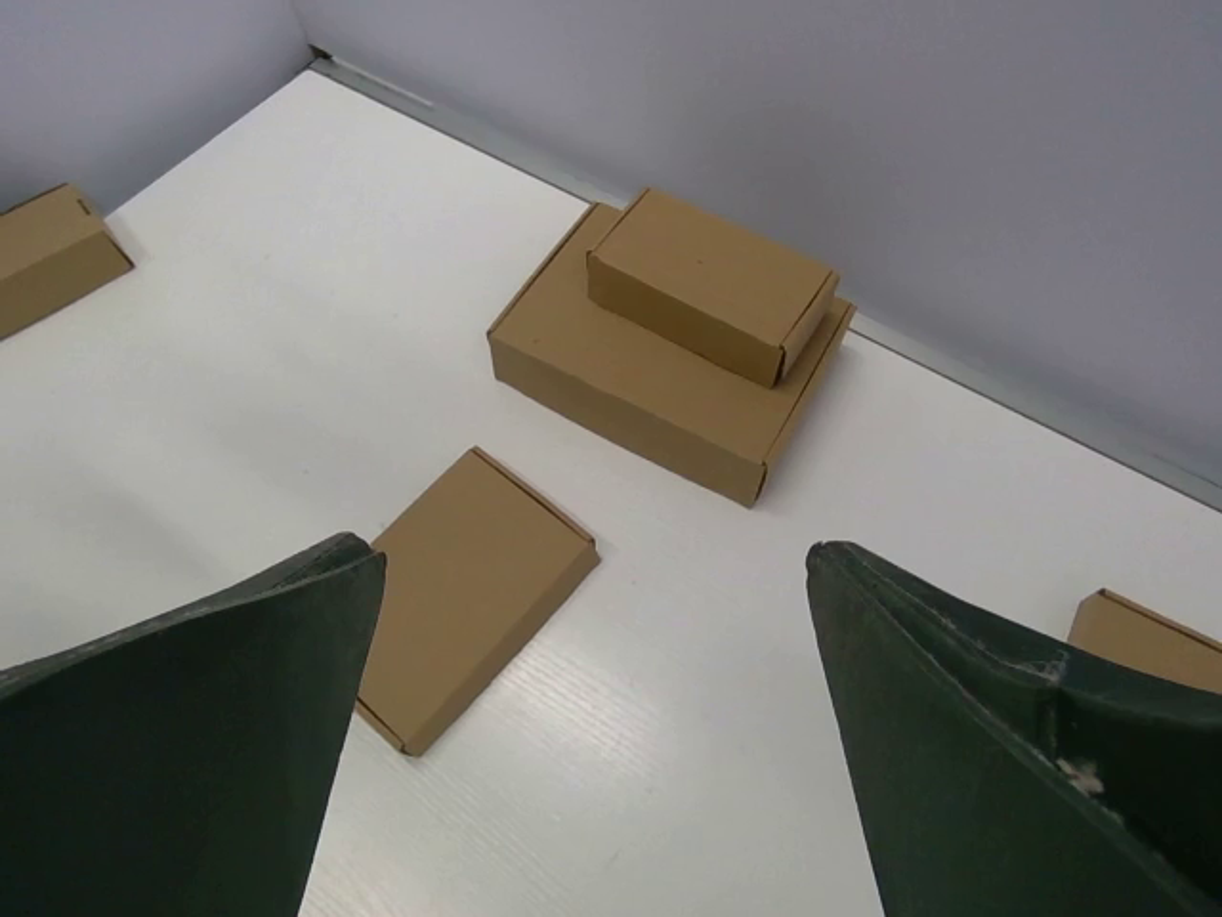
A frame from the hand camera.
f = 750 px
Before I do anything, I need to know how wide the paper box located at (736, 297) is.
approx. 11 centimetres

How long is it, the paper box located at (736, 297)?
approx. 19 centimetres

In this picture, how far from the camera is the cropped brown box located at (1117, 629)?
approx. 53 centimetres

